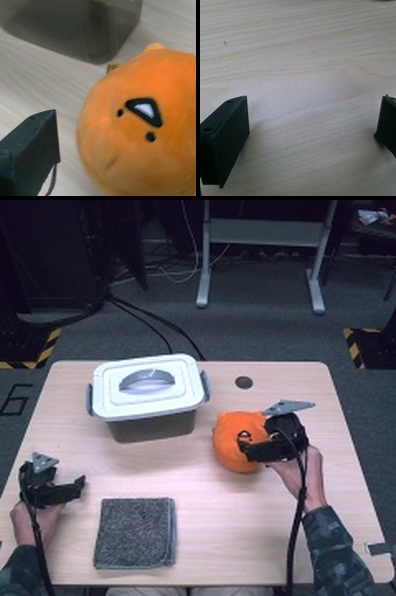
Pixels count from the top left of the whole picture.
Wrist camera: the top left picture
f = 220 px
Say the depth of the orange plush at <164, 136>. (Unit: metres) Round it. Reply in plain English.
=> The range from the camera to the orange plush at <164, 136> is 0.13 metres.
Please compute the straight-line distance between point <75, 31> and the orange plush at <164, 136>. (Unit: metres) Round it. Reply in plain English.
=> The vector from point <75, 31> to the orange plush at <164, 136> has a length of 0.18 metres.
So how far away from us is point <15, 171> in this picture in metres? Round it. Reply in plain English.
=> The image puts point <15, 171> at a depth of 0.07 metres.
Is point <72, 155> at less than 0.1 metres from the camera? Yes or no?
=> No.
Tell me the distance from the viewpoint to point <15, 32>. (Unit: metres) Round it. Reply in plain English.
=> The depth of point <15, 32> is 0.34 metres.
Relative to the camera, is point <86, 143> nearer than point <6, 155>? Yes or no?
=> No.
